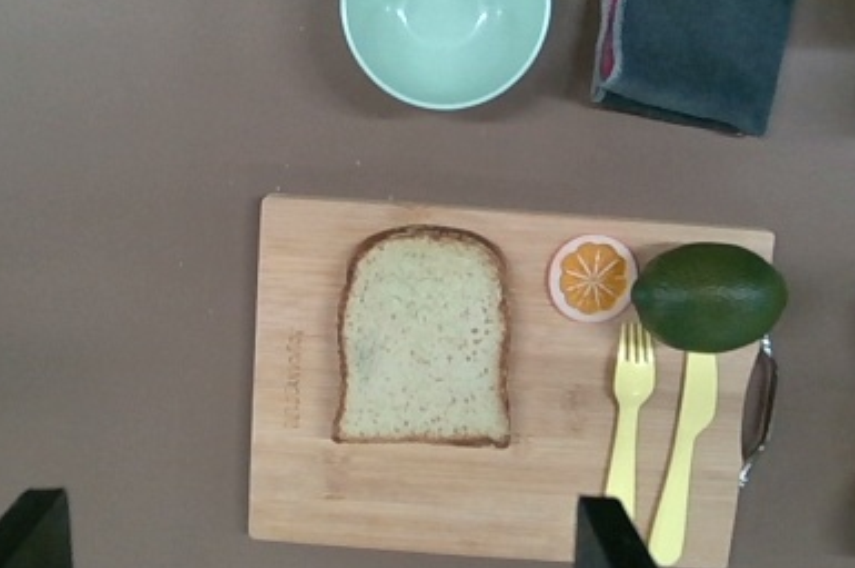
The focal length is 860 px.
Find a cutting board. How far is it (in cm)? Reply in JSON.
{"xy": [389, 498], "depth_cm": 58.7}
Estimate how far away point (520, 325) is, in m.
0.565
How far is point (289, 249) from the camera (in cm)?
56.1
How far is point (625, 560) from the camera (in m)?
0.124
